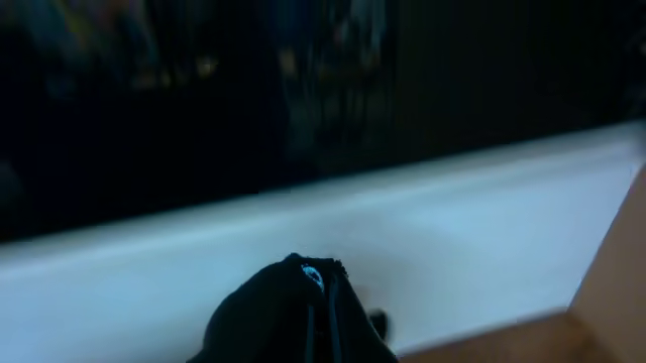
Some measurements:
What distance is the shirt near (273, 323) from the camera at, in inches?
Around 2.7 inches.
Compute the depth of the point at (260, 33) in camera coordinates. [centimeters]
Around 34.5 centimeters.
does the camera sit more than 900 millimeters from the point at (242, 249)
No.
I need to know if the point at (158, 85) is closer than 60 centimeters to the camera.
Yes.
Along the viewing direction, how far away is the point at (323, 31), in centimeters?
Around 35.8 centimeters.
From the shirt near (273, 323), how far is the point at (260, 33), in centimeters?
Around 33.7 centimeters.
